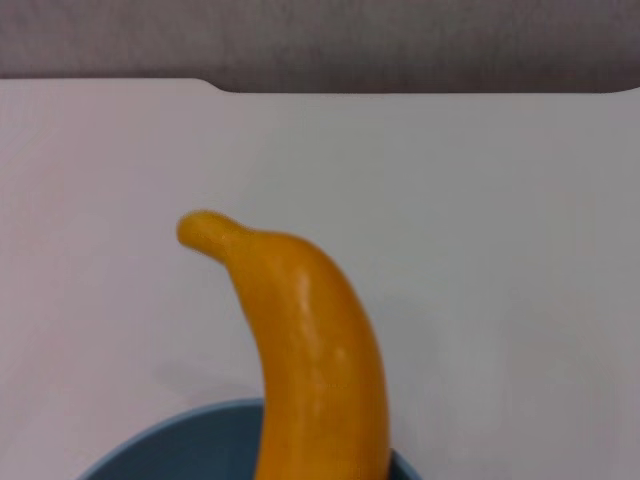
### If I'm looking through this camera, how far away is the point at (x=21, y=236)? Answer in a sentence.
It's about 47.0 centimetres away.

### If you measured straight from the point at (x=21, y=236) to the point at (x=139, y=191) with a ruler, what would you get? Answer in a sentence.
That's roughly 9.4 centimetres.

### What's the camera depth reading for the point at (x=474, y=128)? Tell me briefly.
44.8 centimetres from the camera.

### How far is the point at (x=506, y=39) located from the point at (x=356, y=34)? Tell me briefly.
Straight line: 12.3 centimetres.

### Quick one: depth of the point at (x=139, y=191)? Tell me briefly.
48.2 centimetres or so.

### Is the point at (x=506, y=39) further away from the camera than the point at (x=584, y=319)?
Yes

